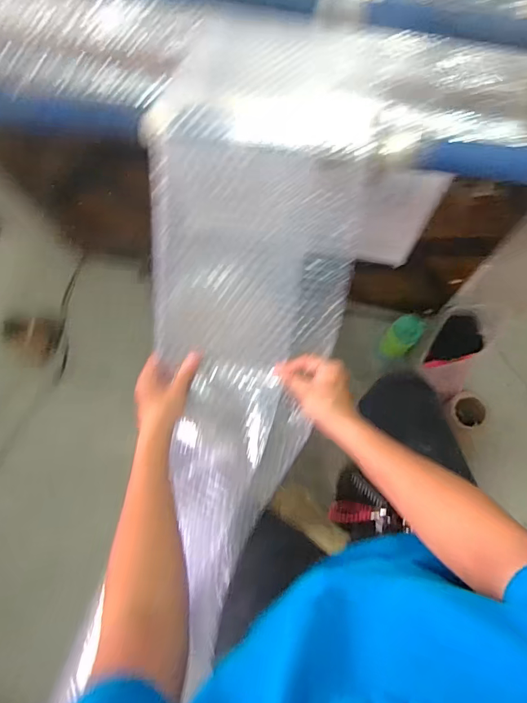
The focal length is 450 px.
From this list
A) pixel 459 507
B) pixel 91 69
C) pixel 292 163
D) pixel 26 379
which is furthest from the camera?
pixel 26 379

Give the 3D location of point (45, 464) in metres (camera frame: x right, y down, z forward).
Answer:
(-0.590, 0.303, 1.272)

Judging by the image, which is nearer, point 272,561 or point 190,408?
point 272,561

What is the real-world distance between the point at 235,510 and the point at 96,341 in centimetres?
91.7

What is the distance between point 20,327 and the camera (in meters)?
1.198

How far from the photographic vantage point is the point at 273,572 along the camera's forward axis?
522 mm

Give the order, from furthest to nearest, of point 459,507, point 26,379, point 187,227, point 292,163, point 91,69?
point 26,379 > point 91,69 > point 187,227 > point 292,163 > point 459,507

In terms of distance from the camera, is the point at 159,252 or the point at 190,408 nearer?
the point at 159,252

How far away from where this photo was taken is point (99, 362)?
1.330m

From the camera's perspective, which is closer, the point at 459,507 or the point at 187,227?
the point at 459,507

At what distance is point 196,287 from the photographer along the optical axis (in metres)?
0.549

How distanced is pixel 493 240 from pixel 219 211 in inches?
20.26

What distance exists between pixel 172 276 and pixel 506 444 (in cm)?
100.1

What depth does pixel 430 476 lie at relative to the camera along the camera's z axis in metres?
0.444

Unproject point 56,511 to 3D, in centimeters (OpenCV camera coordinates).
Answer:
(-55.9, 43.0, 127.5)

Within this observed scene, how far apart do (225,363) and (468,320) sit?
69.1 cm

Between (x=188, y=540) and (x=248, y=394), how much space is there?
189mm

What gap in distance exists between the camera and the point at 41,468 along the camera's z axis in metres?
1.267

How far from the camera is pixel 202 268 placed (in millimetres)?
539

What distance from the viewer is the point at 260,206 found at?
0.498 m

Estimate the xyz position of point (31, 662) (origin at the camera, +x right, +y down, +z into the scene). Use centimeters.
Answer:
(-55.1, 73.7, 114.4)

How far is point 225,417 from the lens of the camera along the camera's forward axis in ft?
1.966

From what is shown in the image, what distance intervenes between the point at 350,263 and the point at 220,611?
16.16 inches
